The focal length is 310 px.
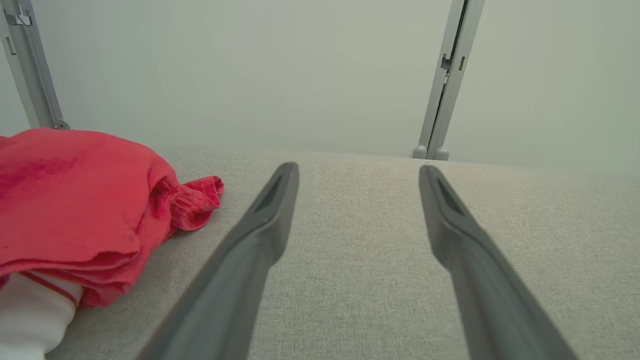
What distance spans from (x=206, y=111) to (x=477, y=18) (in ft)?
2.351

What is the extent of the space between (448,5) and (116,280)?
78.2 cm

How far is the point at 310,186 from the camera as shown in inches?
15.58

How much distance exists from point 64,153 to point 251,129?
594mm

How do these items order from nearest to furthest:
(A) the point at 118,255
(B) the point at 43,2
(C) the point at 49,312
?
(A) the point at 118,255
(C) the point at 49,312
(B) the point at 43,2

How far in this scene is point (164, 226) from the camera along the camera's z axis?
239mm

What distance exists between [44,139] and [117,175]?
0.247 ft

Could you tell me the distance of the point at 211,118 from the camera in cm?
81.7

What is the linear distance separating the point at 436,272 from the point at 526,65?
2.327 feet

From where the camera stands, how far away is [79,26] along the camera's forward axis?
0.700 metres

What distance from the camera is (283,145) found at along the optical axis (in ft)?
2.798

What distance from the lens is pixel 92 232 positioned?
0.617 ft

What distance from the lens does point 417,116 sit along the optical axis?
0.799 m

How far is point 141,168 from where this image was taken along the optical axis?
25.3cm

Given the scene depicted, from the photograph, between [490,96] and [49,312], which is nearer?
[49,312]

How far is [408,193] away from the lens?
393mm

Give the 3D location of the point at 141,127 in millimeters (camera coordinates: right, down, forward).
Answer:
(-475, -140, 836)

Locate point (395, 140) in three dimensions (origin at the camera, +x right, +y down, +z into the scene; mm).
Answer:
(216, -113, 839)

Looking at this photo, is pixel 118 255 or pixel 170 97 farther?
pixel 170 97

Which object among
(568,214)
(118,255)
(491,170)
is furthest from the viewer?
(491,170)

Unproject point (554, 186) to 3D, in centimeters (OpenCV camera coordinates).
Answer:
(37.0, 1.1, 44.2)

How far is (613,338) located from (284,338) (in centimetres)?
27.3

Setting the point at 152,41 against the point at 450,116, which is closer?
the point at 152,41
